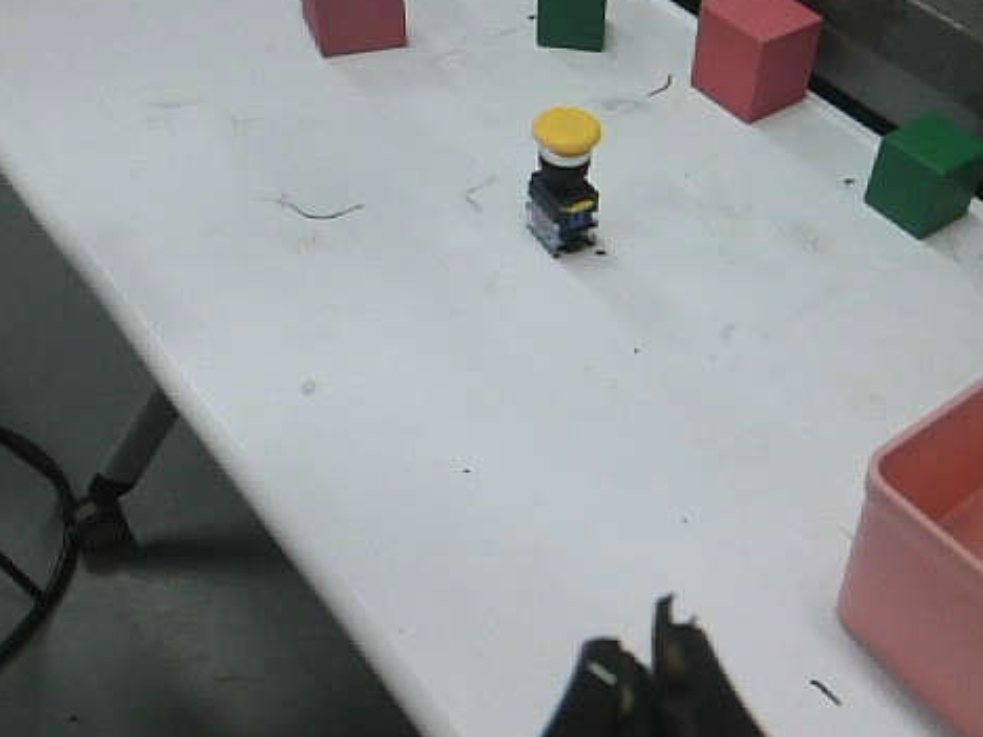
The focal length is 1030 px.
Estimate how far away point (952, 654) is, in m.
0.404
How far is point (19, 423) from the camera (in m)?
1.391
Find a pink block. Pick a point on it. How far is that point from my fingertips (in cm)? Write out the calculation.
Where the fingertips would meet: at (654, 715), depth ≈ 11.7 cm
Pink block: at (757, 36), depth ≈ 67.2 cm
Ahead = object depth − fingertip depth = 67.2 − 11.7 = 55.5 cm
Right of the fingertips ≈ 8.1 cm
Down from the fingertips ≈ -28.7 cm
Distance = √(ahead² + right² + down²) = √(55.5² + 8.1² + (-28.7)²) = 63.0 cm
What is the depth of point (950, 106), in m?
0.667
